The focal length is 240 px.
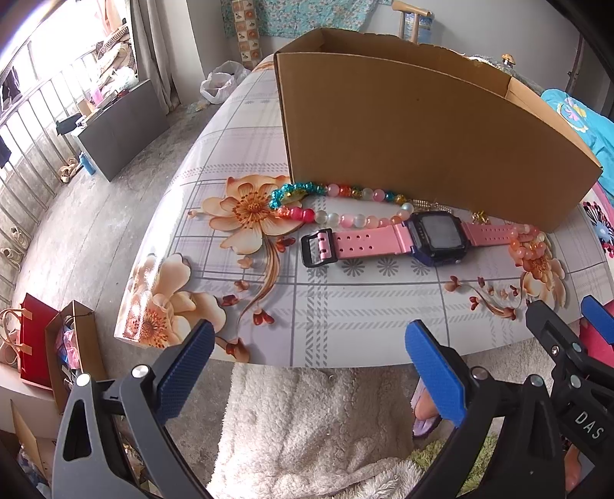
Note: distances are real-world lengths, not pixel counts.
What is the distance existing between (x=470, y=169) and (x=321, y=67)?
13.7 centimetres

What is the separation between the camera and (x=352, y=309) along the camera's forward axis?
0.14 meters

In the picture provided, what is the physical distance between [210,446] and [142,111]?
5.487ft

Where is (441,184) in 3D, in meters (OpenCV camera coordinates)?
(0.112, -0.063, 0.167)

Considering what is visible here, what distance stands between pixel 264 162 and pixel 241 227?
0.08 metres

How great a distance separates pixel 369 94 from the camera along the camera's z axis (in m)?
0.11

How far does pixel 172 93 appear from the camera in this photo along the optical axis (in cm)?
126.0

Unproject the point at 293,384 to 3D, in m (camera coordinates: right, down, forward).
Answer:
(-0.010, 0.093, 0.158)

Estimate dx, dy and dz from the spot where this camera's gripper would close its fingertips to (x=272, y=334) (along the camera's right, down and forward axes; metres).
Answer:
(-0.021, 0.010, 0.005)

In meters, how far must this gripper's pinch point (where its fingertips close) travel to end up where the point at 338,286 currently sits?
0.03

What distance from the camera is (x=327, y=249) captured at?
0.481 ft

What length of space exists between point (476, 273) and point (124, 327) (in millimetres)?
274

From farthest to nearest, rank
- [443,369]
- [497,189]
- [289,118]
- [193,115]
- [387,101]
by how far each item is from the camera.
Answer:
[193,115]
[497,189]
[289,118]
[387,101]
[443,369]

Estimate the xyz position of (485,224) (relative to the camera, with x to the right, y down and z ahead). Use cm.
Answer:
(16.4, -3.2, 17.0)

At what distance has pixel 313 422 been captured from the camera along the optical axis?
0.463 ft

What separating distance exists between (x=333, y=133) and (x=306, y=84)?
0.128 ft

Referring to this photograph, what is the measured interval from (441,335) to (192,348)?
142mm

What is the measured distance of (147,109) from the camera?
0.99 meters

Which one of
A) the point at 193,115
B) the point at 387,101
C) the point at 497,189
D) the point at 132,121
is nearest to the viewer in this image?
the point at 387,101

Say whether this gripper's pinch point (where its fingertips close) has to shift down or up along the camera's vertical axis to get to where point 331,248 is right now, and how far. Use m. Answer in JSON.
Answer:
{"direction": "up", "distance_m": 0.041}

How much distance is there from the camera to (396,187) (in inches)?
7.07

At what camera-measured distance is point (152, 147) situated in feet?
3.60

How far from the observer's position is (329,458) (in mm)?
128

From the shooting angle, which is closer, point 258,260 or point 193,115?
point 258,260

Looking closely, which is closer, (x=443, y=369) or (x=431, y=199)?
(x=443, y=369)

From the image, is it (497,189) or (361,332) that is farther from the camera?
(497,189)

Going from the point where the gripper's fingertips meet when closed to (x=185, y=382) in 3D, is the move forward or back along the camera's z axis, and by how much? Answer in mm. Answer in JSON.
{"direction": "back", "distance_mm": 56}
